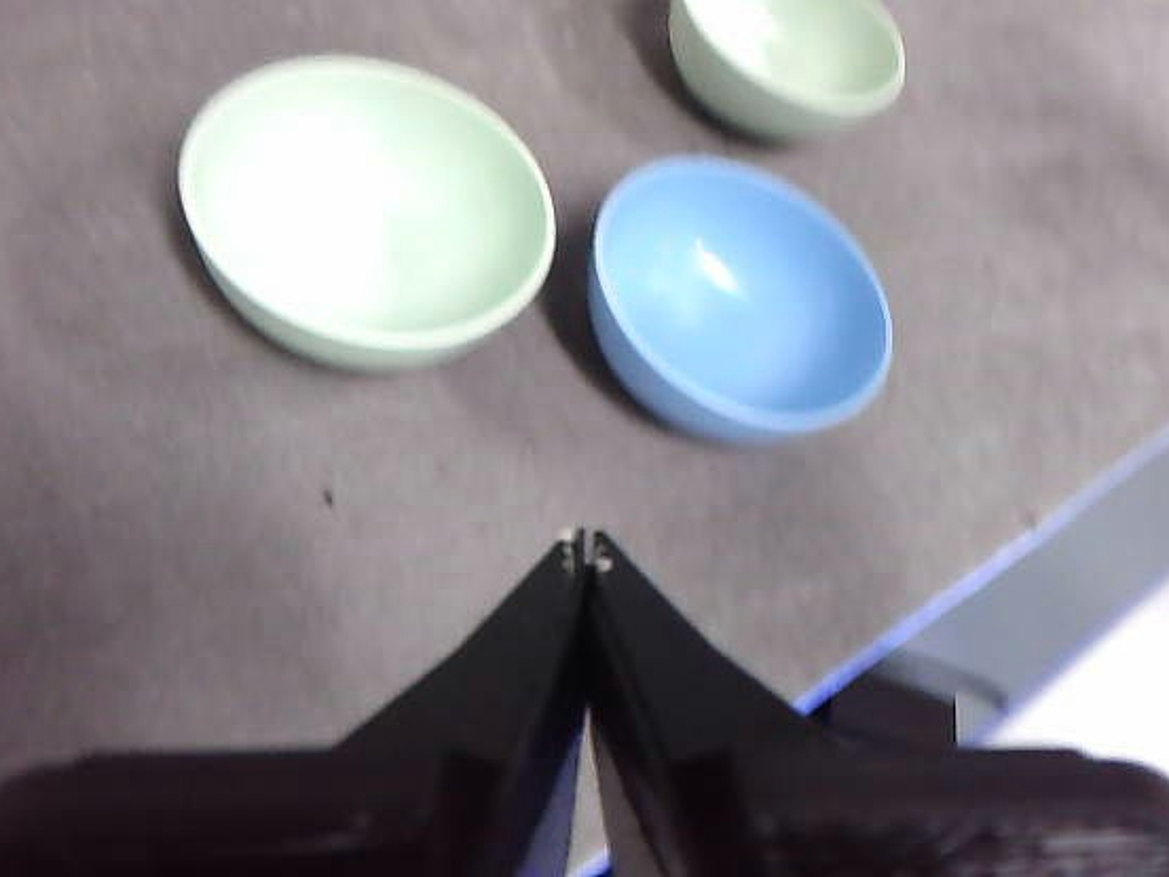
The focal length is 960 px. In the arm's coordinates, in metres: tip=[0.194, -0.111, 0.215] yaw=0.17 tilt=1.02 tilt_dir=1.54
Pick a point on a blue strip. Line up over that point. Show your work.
Blue strip: pixel (992, 571)
Where the gripper would land: (374, 853)
Gap right in the picture ≈ 0.275 m
Gap up in the picture ≈ 0.135 m
Picture right, in the arm's axes = (cos(yaw), sin(yaw)) = (cos(0.17), sin(0.17)) = (0.986, 0.169)
Picture up, in the arm's axes = (-sin(yaw), cos(yaw)) = (-0.169, 0.986)
Move = gap right × picture right + gap up × picture up = 0.275 × (0.986, 0.169) + 0.135 × (-0.169, 0.986) = (0.248, 0.180) m
Target = tip + move = (0.194, -0.111) + (0.248, 0.180) = (0.442, 0.069) m
Distance to move = √(0.248² + 0.180²) = 0.306 m
Already lined up (within 0.02 m)? 0.306 ≥ 0.02, so no
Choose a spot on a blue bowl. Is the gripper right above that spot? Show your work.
Blue bowl: pixel (740, 296)
Where the gripper would land: (374, 853)
Gap right in the picture ≈ 0.143 m
Gap up in the picture ≈ 0.247 m
Picture right, in the arm's axes = (cos(yaw), sin(yaw)) = (cos(0.17), sin(0.17)) = (0.986, 0.169)
Picture up, in the arm's axes = (-sin(yaw), cos(yaw)) = (-0.169, 0.986)
Move = gap right × picture right + gap up × picture up = 0.143 × (0.986, 0.169) + 0.247 × (-0.169, 0.986) = (0.099, 0.268) m
Target = tip + move = (0.194, -0.111) + (0.099, 0.268) = (0.293, 0.157) m
Distance to move = √(0.099² + 0.268²) = 0.286 m
Lined up (within 0.02 m)? 0.286 ≥ 0.02, so no
